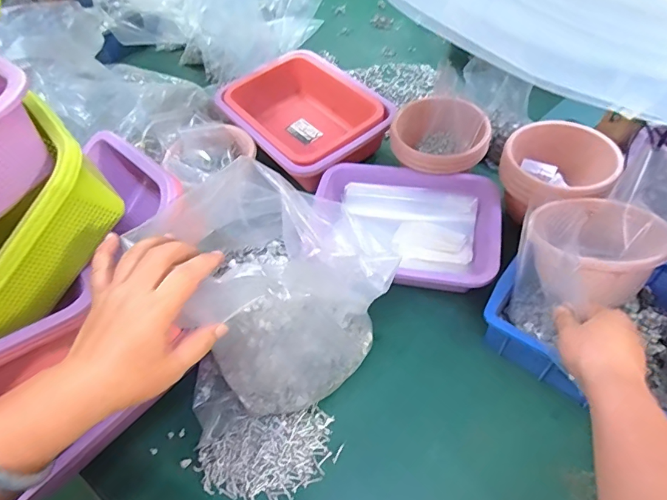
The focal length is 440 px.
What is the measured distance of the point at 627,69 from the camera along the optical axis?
215 millimetres

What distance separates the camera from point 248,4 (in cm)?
90.7

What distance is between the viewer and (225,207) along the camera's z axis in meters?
0.490

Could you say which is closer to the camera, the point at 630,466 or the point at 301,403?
the point at 630,466

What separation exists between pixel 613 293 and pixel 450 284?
18.1 centimetres

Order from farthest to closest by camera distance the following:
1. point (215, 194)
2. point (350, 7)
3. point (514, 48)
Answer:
point (350, 7)
point (215, 194)
point (514, 48)

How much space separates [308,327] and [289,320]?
0.024 metres

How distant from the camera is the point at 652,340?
0.509 metres

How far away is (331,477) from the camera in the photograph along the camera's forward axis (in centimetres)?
50.9

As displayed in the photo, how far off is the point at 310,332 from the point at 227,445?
16.5 cm

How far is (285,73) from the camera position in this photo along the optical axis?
865 mm

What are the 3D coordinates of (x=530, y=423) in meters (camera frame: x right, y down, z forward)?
(0.231, 0.203, 0.521)

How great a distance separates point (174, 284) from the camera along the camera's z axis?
1.057 feet

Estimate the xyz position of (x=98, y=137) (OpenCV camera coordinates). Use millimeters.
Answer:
(-267, -128, 505)

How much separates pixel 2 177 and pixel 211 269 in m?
0.168

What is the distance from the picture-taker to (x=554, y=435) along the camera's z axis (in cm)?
50.5

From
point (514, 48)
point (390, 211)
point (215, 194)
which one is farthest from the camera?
point (390, 211)

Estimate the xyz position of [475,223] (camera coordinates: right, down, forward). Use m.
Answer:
(0.214, -0.040, 0.670)

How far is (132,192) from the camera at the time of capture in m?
0.562

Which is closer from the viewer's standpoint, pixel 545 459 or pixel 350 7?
pixel 545 459

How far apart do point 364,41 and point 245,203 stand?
2.242 ft

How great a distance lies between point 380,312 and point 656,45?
46.8 centimetres
